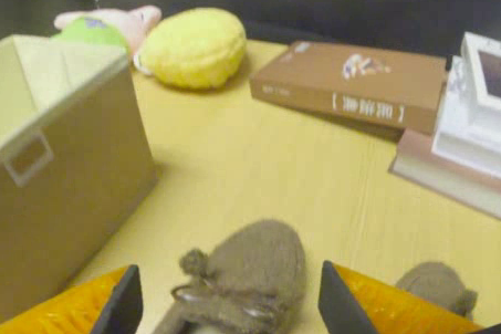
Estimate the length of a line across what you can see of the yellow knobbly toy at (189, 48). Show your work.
Actual span ≈ 15.9 cm
Edge pixels: (141, 48), (244, 48)
Span in pixels = 244 − 141 = 103 px
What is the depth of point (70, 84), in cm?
35.3
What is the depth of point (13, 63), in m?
0.383
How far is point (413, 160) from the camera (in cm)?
36.9
